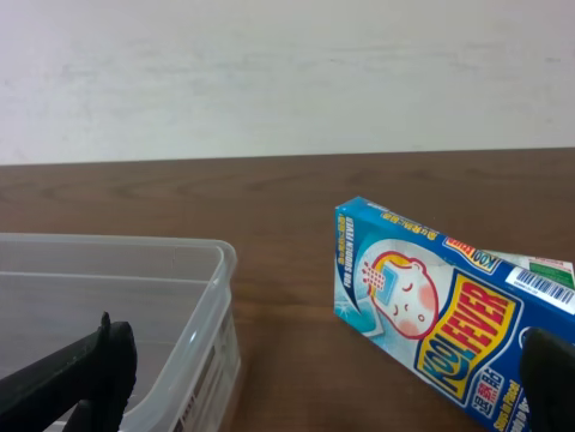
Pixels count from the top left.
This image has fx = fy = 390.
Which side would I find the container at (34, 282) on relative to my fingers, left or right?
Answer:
left
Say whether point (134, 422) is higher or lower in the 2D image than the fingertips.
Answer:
lower
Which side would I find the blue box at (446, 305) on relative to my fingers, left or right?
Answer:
right
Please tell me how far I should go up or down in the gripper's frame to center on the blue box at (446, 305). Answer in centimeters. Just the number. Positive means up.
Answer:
-7.4
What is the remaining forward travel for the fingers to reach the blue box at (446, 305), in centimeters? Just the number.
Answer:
11.6
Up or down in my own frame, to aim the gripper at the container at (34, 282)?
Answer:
down
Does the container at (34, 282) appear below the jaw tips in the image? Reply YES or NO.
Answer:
NO
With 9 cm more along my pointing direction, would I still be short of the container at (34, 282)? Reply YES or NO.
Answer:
YES
